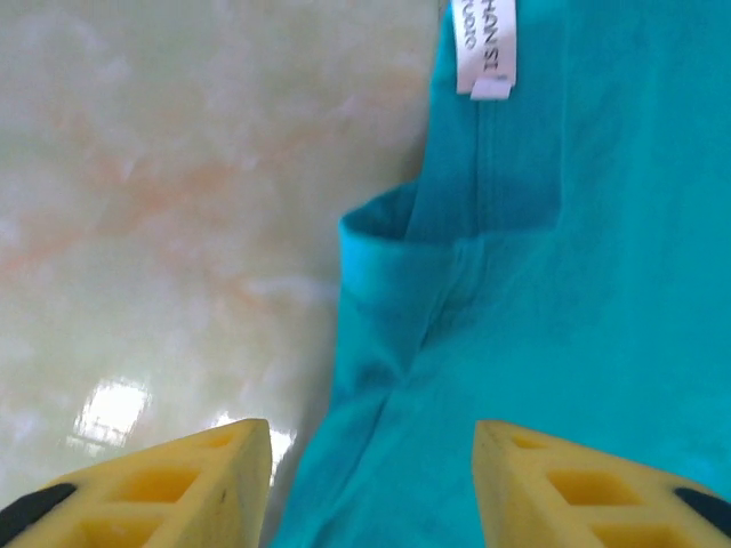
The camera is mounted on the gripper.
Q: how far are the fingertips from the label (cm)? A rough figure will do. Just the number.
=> 10
